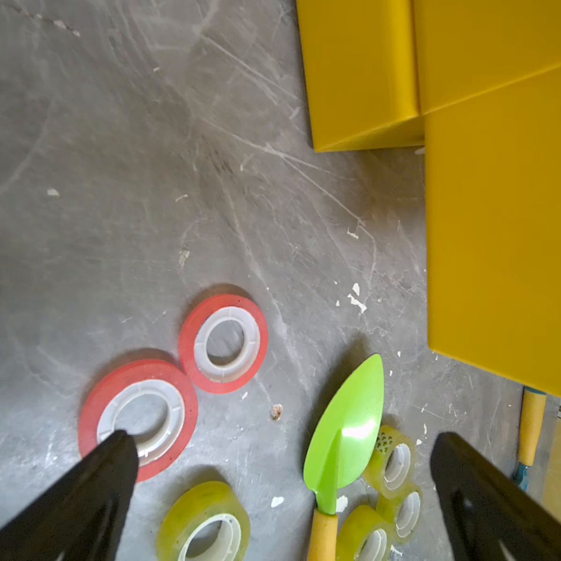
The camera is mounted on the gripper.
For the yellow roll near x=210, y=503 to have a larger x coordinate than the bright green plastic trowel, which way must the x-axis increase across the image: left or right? Left.
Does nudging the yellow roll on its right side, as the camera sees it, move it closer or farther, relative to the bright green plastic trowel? Farther.
